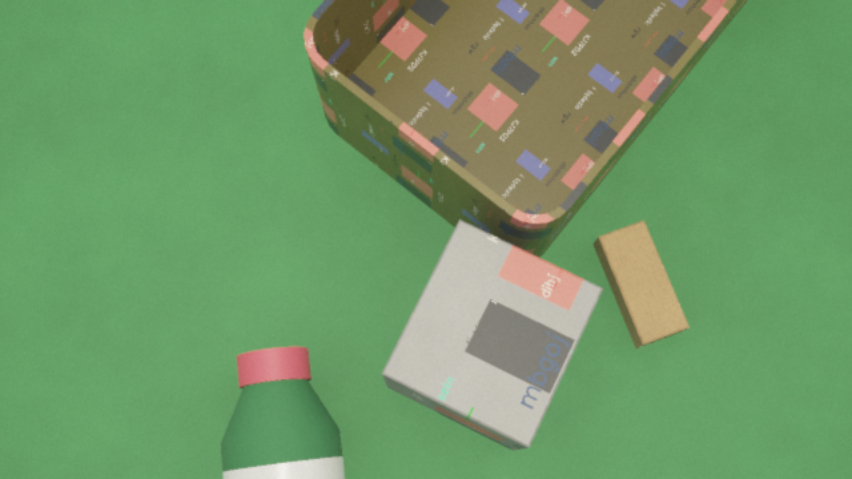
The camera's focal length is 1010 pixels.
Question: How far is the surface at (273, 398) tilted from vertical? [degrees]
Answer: 63

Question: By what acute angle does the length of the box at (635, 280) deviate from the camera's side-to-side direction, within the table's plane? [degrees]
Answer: 70

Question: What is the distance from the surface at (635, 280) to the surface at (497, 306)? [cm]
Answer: 8.6

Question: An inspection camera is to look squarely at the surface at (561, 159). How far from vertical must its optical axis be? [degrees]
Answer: 0

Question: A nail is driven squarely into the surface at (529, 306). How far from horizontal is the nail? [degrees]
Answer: 90

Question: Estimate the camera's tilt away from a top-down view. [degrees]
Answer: 13

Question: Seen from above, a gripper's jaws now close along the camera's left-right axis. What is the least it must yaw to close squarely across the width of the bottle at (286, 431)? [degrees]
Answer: 8

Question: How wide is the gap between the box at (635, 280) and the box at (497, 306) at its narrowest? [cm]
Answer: 1.9

